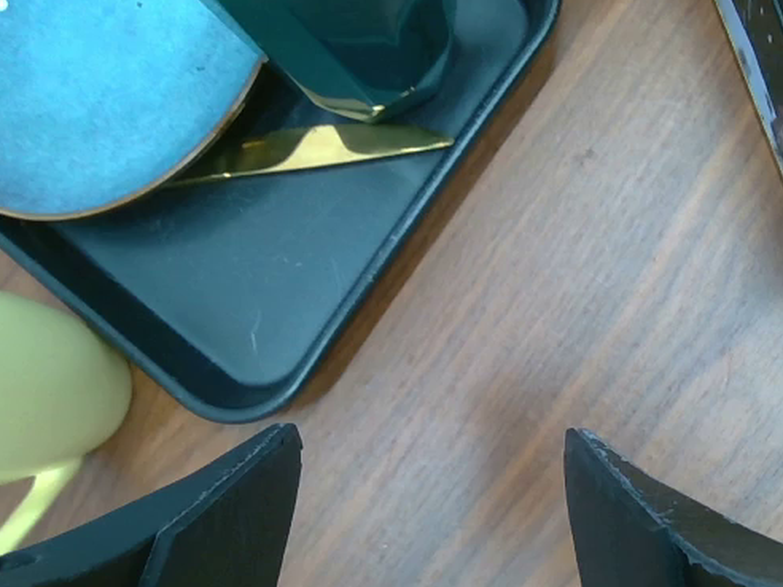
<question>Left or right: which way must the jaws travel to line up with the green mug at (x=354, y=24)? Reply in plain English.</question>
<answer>With the gripper as reference, the green mug at (x=354, y=24) sits to the left.</answer>
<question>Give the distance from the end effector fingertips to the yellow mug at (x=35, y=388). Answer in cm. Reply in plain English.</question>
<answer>The yellow mug at (x=35, y=388) lies roughly 17.1 centimeters from the fingertips.</answer>
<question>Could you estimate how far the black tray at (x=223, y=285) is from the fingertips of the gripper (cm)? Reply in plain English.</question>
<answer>Straight-line range from the fingertips to the black tray at (x=223, y=285): 17.6 centimeters.</answer>
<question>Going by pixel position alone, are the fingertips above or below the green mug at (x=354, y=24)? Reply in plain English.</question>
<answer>In the photo, the fingertips are below the green mug at (x=354, y=24).</answer>
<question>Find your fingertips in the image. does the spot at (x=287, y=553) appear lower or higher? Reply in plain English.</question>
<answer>The spot at (x=287, y=553) is lower in the image.</answer>
